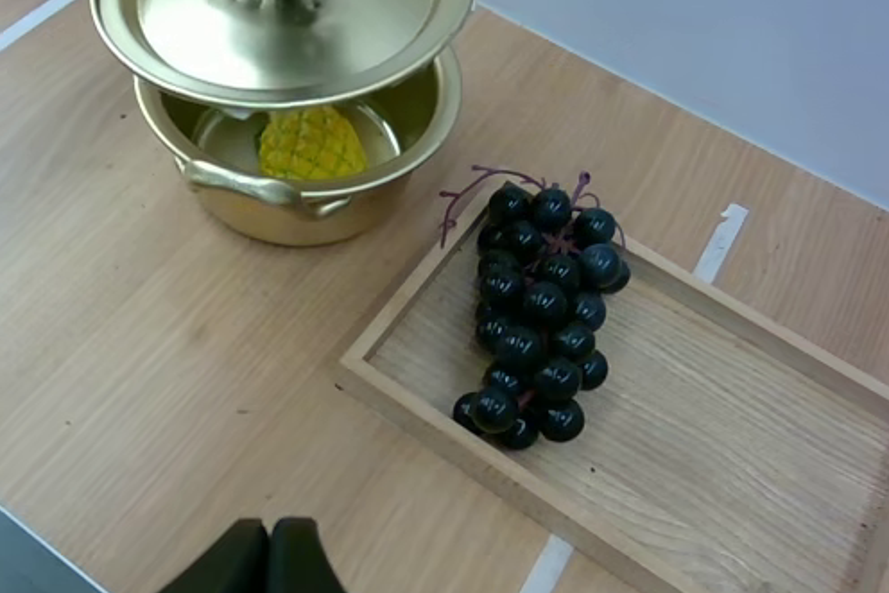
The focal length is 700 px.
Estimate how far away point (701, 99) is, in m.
0.456
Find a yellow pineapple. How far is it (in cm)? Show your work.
Location: (309, 144)
Edges: (258, 152), (357, 138)
Size in the image = sqrt((357 - 258)^2 + (152 - 138)^2) = 100 px
Physical size: about 5.3 cm
Depth = focal length * physical size / size in the image = 700 * 5.3 / 100 = 37.1 cm
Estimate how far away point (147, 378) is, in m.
0.345
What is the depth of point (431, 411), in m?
0.323
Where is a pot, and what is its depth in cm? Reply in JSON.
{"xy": [402, 120], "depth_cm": 38.3}
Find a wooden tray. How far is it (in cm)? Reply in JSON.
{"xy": [739, 481], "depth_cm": 33.6}
